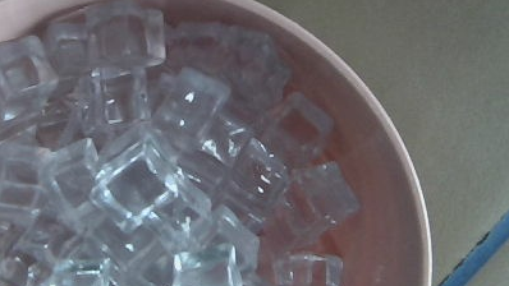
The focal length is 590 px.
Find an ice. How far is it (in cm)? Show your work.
Pixel: (308, 278)
Endpoints: (278, 285), (339, 283)
Size in pixels = sqrt((339 - 278)**2 + (285 - 283)**2) = 61 px
Real size ~ 2.6 cm
Distance from the camera = focal length * real size / size in pixels = 590 * 2.6 / 61 = 25.1 cm
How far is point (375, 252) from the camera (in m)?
0.229
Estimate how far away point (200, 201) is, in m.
0.231
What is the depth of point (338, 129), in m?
0.236
